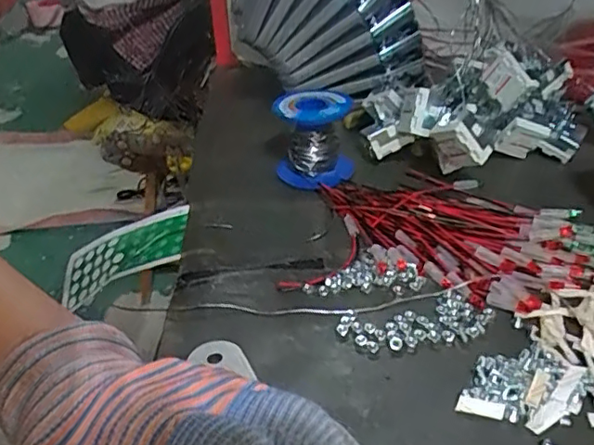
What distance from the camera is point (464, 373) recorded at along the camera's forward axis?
0.30 meters

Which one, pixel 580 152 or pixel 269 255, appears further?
pixel 580 152

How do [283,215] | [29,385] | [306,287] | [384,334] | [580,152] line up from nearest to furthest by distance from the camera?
[29,385] → [384,334] → [306,287] → [283,215] → [580,152]

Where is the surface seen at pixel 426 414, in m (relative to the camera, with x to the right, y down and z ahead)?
(0.063, 0.094, 0.285)

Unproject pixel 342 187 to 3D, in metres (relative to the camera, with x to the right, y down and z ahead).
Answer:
(0.036, -0.027, 0.460)

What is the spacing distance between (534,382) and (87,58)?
105.3 centimetres

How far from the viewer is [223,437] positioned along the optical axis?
18.0 cm

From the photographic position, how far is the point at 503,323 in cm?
33.5

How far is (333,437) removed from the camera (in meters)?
0.20

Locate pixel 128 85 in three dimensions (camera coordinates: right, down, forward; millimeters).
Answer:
(-255, -207, 886)

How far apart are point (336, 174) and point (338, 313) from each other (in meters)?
0.16

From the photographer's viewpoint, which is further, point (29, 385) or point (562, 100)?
point (562, 100)

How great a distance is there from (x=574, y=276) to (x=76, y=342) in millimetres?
287

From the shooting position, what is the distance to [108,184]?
2.06 metres

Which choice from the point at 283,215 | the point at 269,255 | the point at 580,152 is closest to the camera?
the point at 269,255

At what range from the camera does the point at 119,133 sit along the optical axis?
120.6 centimetres

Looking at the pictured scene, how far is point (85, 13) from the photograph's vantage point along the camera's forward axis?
3.614 feet

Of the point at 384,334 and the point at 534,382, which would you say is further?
the point at 384,334

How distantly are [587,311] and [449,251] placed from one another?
0.09m

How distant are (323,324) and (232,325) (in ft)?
0.17

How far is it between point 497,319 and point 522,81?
216mm

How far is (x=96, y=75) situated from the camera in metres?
1.11

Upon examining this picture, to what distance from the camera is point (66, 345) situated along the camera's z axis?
9.63 inches
